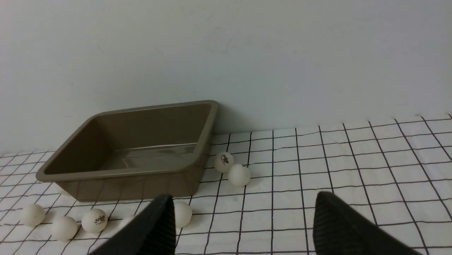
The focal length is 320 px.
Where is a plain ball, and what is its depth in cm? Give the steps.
Location: (65, 227)
Edges: (64, 216), (64, 240)
Apparent size = 240 − 216 = 24 px
Actual size ≈ 3.9 cm
Distance = focal length × actual size / apparent size = 320 × 3.9 / 24 = 52.0 cm
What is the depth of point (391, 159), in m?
0.528
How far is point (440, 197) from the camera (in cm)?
44.6
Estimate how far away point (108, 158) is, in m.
0.724
